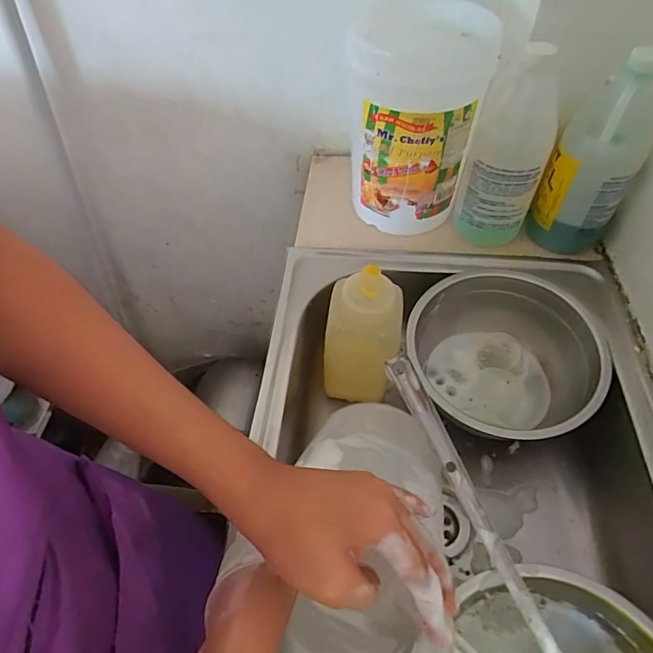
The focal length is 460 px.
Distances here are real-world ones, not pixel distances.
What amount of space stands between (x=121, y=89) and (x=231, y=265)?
0.377 m

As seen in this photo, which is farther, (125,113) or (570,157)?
(125,113)

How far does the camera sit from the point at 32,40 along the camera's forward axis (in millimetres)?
639

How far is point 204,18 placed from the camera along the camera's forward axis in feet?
1.888

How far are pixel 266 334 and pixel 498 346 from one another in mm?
654

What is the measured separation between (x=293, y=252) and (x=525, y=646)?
466mm

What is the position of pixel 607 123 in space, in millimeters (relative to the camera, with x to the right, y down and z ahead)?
(283, -205, 463)

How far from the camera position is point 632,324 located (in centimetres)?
51.0

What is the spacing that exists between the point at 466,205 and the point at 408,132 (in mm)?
125

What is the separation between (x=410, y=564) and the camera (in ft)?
0.827

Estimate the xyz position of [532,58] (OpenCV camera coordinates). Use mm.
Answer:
(198, -257, 440)

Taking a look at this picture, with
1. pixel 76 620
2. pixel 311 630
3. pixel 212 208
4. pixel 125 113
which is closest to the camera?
pixel 76 620

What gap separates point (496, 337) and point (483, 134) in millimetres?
248

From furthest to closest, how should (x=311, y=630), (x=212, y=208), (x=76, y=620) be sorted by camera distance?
(x=212, y=208) → (x=311, y=630) → (x=76, y=620)

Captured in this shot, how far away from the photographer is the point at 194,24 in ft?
1.933

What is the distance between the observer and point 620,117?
458 millimetres

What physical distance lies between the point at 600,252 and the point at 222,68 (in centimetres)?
56.5

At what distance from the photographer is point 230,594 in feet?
0.942

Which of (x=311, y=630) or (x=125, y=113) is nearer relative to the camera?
(x=311, y=630)

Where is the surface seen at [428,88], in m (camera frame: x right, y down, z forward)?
(0.101, -0.236, 0.453)

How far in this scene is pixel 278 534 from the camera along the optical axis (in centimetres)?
25.4

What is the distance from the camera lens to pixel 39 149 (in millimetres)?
752
